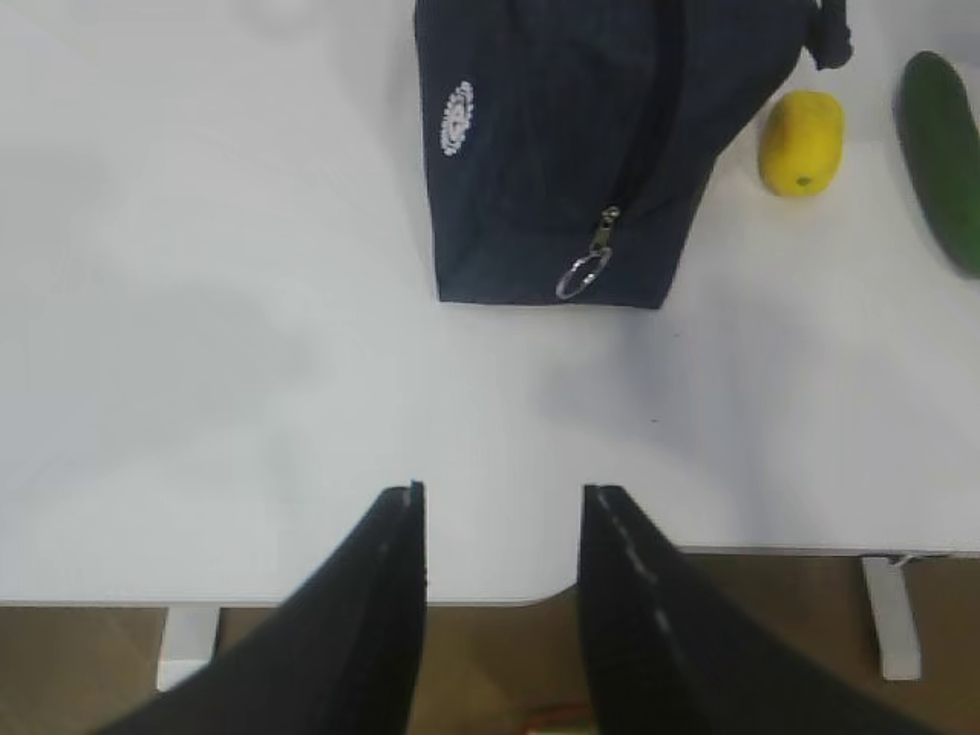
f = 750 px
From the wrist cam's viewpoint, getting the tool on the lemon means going up.
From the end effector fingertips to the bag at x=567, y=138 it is 0.232 meters.
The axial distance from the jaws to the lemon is 0.369 meters.
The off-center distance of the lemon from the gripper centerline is 0.183 meters right.
